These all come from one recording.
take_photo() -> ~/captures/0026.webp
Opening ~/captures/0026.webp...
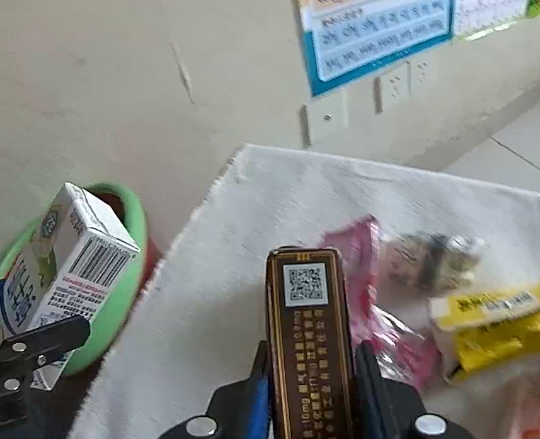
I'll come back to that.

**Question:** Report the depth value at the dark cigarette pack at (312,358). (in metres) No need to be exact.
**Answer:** ~0.10m.

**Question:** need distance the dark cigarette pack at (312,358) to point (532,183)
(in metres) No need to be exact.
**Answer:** ~1.09m.

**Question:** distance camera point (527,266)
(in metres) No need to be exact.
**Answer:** ~0.30m.

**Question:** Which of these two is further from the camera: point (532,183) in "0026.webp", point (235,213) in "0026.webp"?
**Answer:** Point (532,183) in "0026.webp".

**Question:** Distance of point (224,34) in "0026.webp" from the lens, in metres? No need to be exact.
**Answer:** ~0.49m.

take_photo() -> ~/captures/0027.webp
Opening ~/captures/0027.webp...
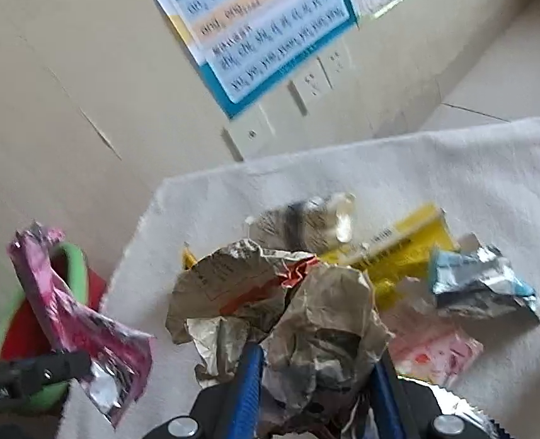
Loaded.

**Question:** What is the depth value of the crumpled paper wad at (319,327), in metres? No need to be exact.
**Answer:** ~0.11m.

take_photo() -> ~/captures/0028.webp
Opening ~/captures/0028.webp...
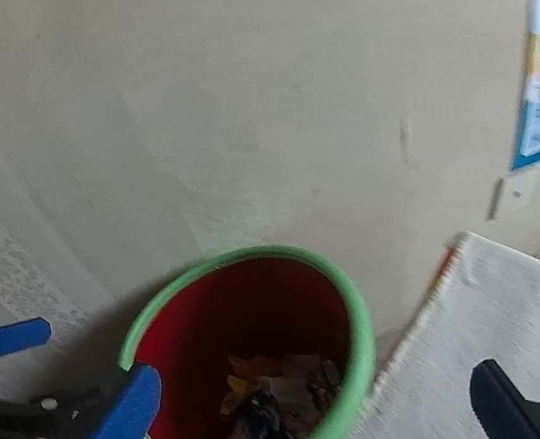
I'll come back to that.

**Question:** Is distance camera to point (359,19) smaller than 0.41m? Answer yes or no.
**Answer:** Yes.

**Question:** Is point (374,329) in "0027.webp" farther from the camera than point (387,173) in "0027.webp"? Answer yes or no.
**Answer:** No.

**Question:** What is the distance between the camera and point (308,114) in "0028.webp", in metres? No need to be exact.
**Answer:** ~0.36m.

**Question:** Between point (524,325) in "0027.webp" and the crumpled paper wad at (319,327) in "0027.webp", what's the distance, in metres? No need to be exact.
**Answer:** ~0.20m.

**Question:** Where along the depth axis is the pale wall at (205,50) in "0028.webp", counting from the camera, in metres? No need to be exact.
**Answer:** ~0.29m.

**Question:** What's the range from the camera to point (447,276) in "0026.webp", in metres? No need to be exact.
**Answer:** ~0.28m.

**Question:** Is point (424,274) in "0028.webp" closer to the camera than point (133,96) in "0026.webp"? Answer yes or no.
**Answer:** No.

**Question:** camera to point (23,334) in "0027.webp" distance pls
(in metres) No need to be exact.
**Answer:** ~0.51m.

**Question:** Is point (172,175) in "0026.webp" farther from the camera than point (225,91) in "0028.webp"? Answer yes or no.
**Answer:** Yes.

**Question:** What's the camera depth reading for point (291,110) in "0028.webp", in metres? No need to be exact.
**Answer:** ~0.35m.

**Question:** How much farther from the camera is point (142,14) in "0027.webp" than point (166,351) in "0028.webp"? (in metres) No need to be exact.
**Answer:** 0.12m.

